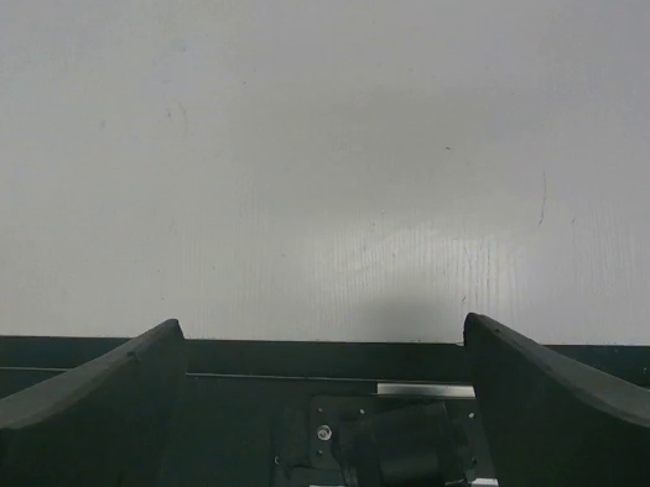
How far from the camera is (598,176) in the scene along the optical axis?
0.43 m

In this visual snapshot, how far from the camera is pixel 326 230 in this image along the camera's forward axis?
46.7 cm

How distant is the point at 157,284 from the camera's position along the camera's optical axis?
0.49 metres

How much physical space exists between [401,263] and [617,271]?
188mm

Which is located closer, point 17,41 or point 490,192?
point 490,192

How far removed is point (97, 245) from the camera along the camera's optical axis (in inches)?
20.03

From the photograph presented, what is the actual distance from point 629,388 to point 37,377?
1.874 feet

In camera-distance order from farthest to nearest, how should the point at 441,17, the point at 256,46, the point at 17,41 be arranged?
the point at 17,41
the point at 256,46
the point at 441,17

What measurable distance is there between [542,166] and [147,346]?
1.345 feet

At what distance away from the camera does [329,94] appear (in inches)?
18.73

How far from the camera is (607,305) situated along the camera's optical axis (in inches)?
16.44

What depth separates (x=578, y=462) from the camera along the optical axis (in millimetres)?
81

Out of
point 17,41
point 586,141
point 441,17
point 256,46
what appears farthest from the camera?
point 17,41

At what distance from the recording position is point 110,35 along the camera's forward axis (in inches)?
20.58

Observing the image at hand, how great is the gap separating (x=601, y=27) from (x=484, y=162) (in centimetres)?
15.6

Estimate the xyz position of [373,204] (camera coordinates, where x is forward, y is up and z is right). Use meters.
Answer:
(0.461, 0.036, 0.046)

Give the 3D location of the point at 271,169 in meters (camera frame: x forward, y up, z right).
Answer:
(0.481, 0.072, -0.052)

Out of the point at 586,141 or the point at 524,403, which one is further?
the point at 586,141

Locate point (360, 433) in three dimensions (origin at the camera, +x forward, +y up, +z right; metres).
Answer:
(0.321, -0.129, 0.024)

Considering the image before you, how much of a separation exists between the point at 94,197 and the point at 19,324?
0.536 ft

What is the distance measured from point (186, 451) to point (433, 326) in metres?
0.27

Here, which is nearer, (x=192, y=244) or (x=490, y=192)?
(x=490, y=192)

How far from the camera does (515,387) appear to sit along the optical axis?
0.11 m
